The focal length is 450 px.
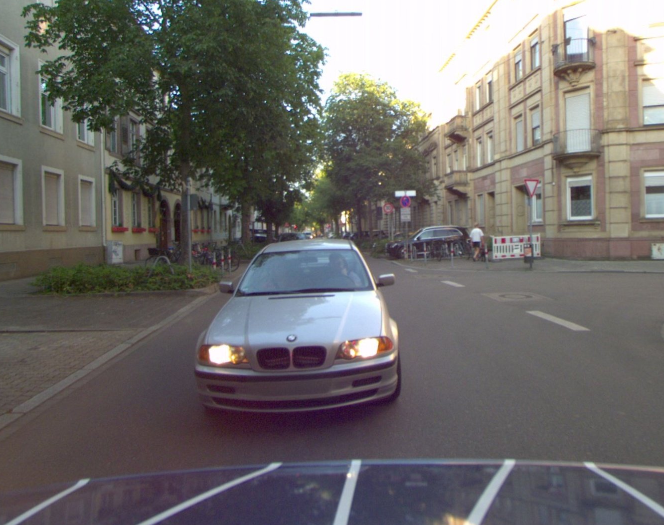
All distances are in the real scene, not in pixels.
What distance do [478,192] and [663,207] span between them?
38.5ft

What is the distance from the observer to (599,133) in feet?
55.9

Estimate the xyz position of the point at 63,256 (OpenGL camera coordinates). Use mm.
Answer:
(-9891, 270, -17532)

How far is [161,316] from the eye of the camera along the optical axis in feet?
31.6

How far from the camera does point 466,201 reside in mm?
29981

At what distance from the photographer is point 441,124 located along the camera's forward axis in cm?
3459

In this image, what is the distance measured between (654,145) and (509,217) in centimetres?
779

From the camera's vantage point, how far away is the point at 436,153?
36280mm

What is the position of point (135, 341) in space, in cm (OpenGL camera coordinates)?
(-310, -125, -759)

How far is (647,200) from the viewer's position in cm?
1689

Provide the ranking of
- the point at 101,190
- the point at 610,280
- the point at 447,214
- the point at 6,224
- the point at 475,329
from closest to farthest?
the point at 475,329
the point at 610,280
the point at 6,224
the point at 101,190
the point at 447,214

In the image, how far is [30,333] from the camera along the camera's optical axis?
8171 millimetres

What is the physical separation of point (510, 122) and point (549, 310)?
56.4 feet

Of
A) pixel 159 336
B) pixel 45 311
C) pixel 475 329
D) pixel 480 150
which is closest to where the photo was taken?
pixel 475 329

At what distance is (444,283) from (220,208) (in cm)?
3765

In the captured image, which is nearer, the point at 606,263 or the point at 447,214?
the point at 606,263

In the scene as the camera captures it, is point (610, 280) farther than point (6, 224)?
No

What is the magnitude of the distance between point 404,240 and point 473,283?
1114 cm

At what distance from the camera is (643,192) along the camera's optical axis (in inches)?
659

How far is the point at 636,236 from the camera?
667 inches

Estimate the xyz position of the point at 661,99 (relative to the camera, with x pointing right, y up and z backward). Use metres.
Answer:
(12.78, 6.25, -16.40)

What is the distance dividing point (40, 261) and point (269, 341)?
611 inches
